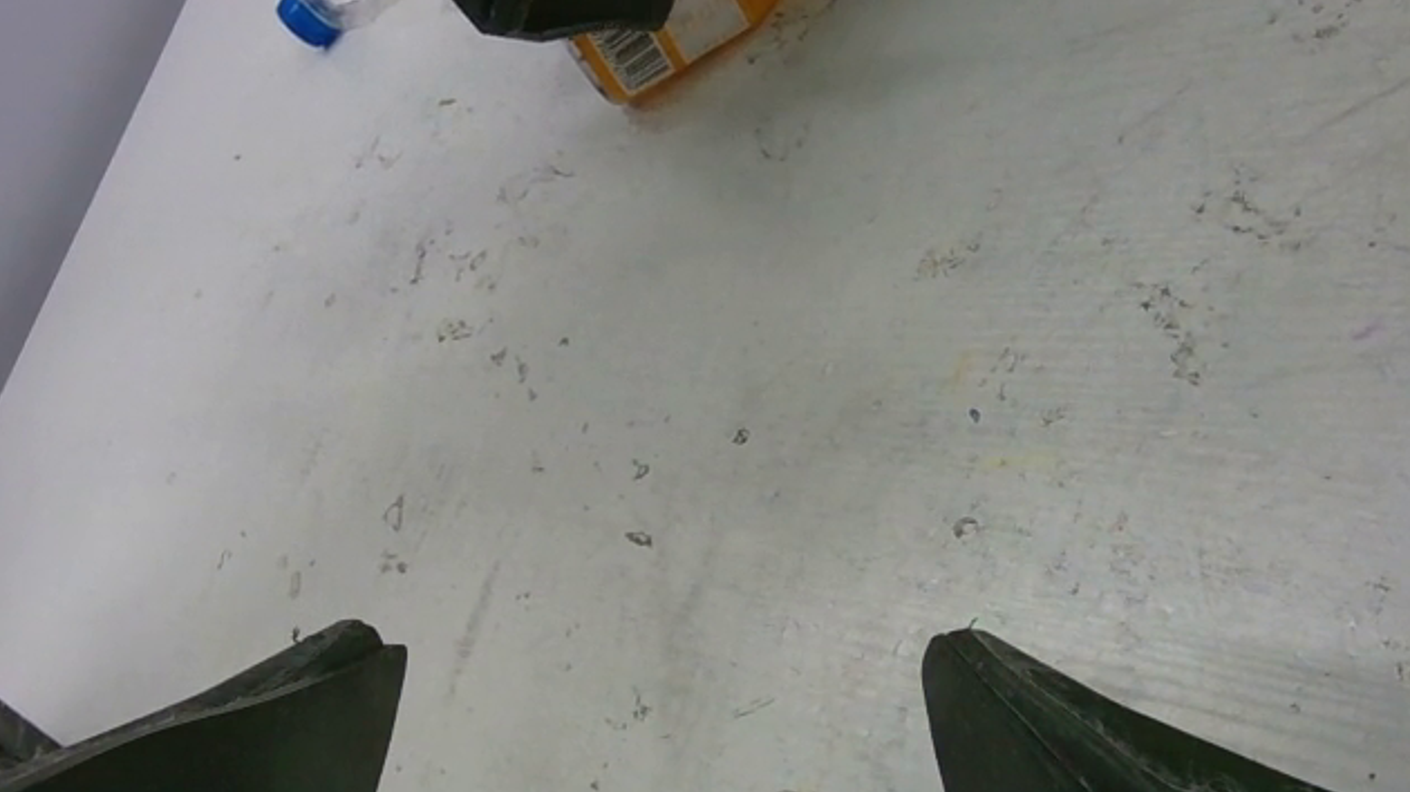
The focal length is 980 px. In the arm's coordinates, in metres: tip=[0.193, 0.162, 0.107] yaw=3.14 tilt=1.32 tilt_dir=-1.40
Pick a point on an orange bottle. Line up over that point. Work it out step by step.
Orange bottle: at (634, 63)
Spot straight below the gripper: (922, 743)
Gap right in the image ≈ -0.073 m
Gap up in the image ≈ 0.246 m
Image right, in the arm's axes = (cos(yaw), sin(yaw)) = (cos(3.14), sin(3.14)) = (-1.000, 0.002)
Image up, in the arm's axes = (-sin(yaw), cos(yaw)) = (-0.002, -1.000)
Move = gap right × image right + gap up × image up = -0.073 × (-1.000, 0.002) + 0.246 × (-0.002, -1.000) = (0.073, -0.246) m
Target = tip + move = (0.193, 0.162) + (0.073, -0.246) = (0.266, -0.084) m
Length of the move = √(0.073² + (-0.246)²) = 0.257 m
Lined up already (within 0.02 m)? 0.257 ≥ 0.02, so no
